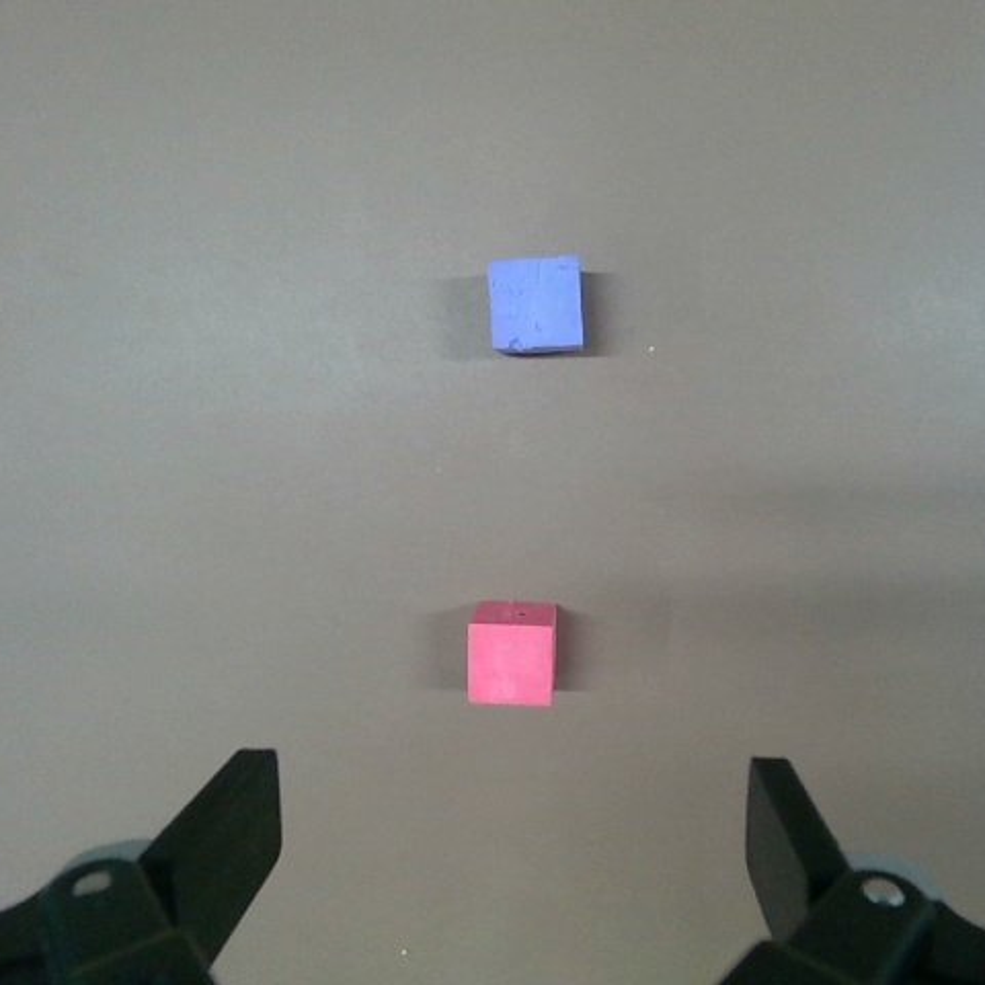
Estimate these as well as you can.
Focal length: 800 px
How far does the red-pink cube at (509, 635) sit from the gripper fingertips in centimeters? Leave out the unit.
=> 39.9
How far does the purple cube at (532, 292) sit from the gripper fingertips in centimeters? Leave out the unit.
=> 41.7
